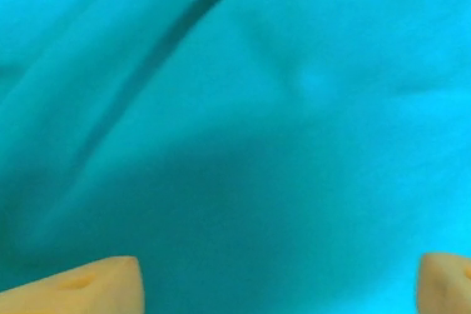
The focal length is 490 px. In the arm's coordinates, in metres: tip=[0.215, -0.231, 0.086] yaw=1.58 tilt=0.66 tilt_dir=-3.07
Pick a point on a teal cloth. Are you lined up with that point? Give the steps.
Teal cloth: pixel (274, 48)
Going straight down, the gripper lands at: (289, 243)
Error right in the picture ≈ -0.004 m
Error up in the picture ≈ 0.068 m
Picture right, in the arm's axes = (cos(yaw), sin(yaw)) = (cos(1.58), sin(1.58)) = (-0.009, 1.000)
Picture up, in the arm's axes = (-sin(yaw), cos(yaw)) = (-1.000, -0.009)
Move = error right × picture right + error up × picture up = -0.004 × (-0.009, 1.000) + 0.068 × (-1.000, -0.009) = (-0.068, -0.005) m
New position = tip + move = (0.215, -0.231) + (-0.068, -0.005) = (0.147, -0.236) m
Length of the move = √((-0.068)² + (-0.005)²) = 0.068 m
Lined up (within 0.02 m)? 0.068 ≥ 0.02, so no
